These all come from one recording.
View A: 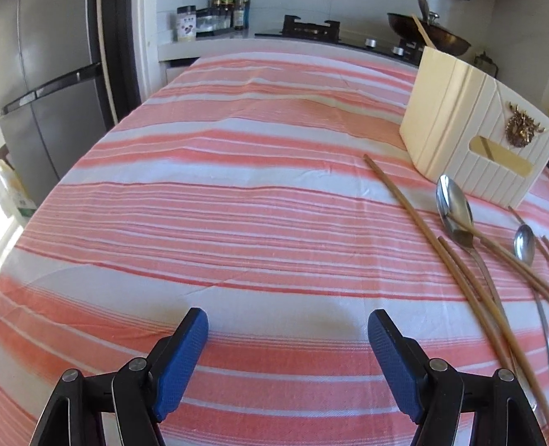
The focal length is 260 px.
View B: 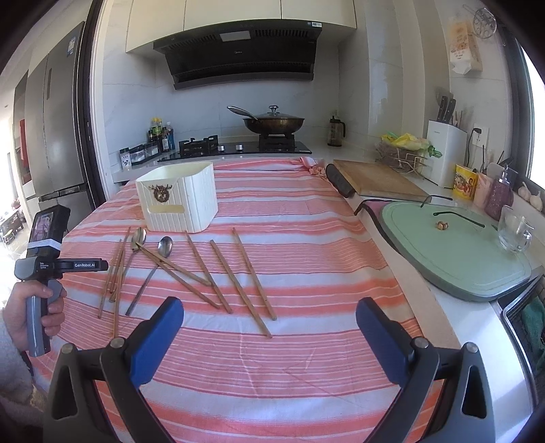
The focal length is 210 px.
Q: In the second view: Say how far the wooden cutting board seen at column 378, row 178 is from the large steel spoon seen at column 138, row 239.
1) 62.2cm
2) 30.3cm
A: 1)
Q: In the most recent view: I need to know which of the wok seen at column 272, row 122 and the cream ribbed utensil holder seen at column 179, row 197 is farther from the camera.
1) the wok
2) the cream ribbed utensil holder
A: 1)
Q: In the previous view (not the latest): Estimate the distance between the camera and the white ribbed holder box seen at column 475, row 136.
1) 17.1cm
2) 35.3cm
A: 1)
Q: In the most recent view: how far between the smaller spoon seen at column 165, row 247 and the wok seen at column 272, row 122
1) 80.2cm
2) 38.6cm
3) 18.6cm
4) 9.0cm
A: 1)
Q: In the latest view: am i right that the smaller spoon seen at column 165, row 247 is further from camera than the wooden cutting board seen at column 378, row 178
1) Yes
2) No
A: 2)
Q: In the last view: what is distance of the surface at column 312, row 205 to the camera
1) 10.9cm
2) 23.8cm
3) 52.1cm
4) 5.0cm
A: 3)
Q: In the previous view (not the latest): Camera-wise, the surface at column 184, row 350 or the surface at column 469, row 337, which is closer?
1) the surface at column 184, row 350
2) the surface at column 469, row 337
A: 1)
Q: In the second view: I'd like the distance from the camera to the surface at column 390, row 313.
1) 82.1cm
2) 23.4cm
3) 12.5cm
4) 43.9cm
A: 2)
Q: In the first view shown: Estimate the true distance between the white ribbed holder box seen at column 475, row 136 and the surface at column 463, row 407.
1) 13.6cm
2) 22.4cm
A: 2)
